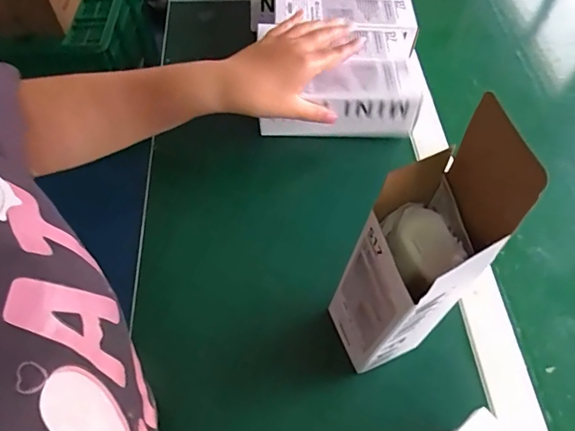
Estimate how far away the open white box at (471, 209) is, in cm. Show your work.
Edges: (517, 131), (338, 335)
Real span ≈ 18.2 cm
Apparent span = √((517 − 338)² + (335 − 131)²) = 271 px
Focal length ≈ 450 px
Distance from the camera = focal length × real span ÷ apparent span = 450 × 18.2 ÷ 271 = 30.2 cm
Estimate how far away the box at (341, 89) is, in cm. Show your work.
Edges: (258, 121), (415, 123)
Real span ≈ 17.9 cm
Apparent span = √((415 − 258)² + (123 − 121)²) = 157 px
Distance from the camera = focal length × real span ÷ apparent span = 450 × 17.9 ÷ 157 = 51.3 cm
